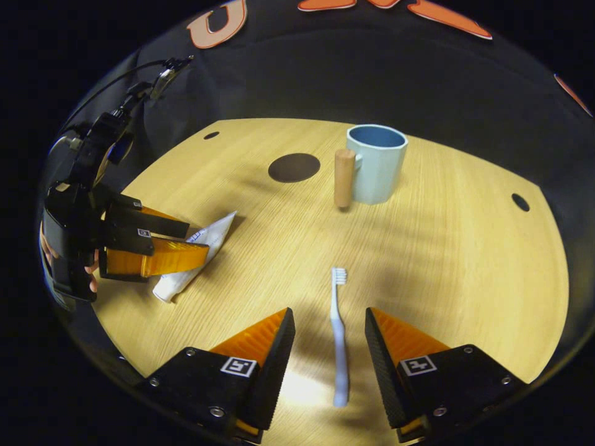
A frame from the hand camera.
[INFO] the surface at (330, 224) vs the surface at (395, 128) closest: the surface at (330, 224)
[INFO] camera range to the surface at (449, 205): 10 inches
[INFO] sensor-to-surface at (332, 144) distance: 16 inches
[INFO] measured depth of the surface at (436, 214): 10 inches
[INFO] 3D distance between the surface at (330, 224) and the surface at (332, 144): 9 inches
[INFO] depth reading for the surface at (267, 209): 12 inches
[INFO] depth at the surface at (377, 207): 11 inches
